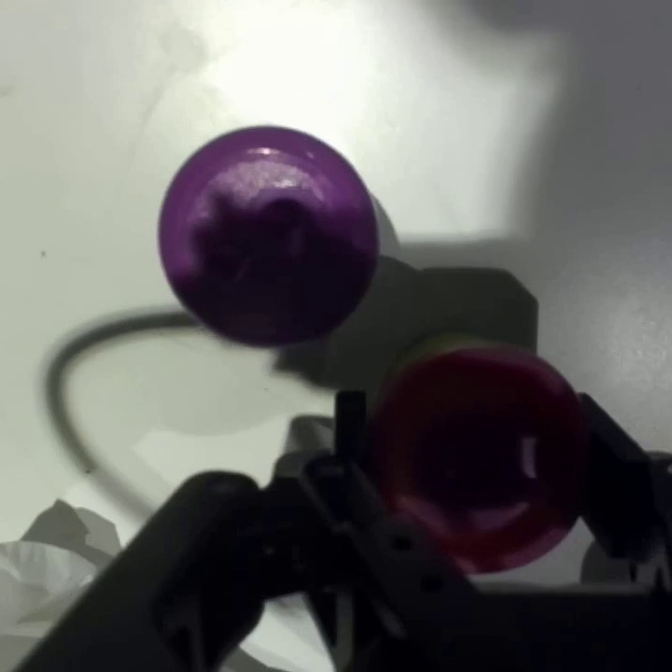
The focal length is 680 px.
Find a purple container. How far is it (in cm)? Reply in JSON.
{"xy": [268, 233], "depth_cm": 13.6}
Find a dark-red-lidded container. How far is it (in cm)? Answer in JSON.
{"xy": [485, 485], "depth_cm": 14.7}
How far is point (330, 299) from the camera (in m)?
0.142
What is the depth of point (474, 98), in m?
0.182
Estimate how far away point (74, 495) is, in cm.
21.3
